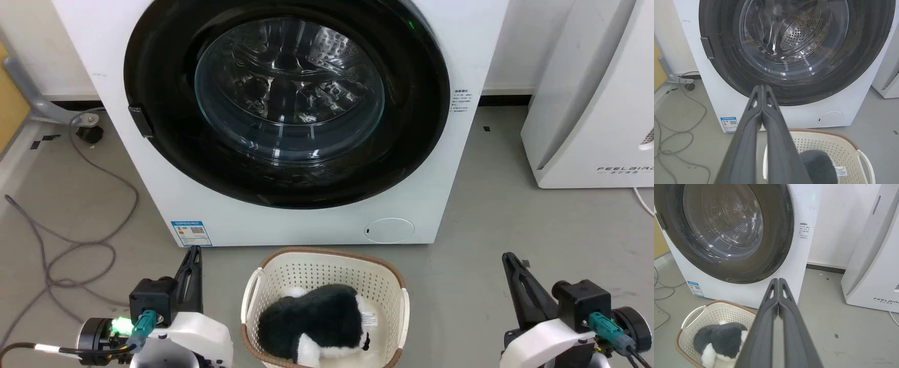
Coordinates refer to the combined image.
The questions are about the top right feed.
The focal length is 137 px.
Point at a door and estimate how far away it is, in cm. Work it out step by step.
Pixel: (721, 34)
Edges: (702, 44), (883, 44)
Span in the image = 883 - 702 = 181 px
Actual span ≈ 48.2 cm
Distance = focal length * actual span / span in the image = 137 * 48.2 / 181 = 36.5 cm
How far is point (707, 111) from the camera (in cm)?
82.5
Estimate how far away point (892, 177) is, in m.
0.47
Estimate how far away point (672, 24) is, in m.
0.86
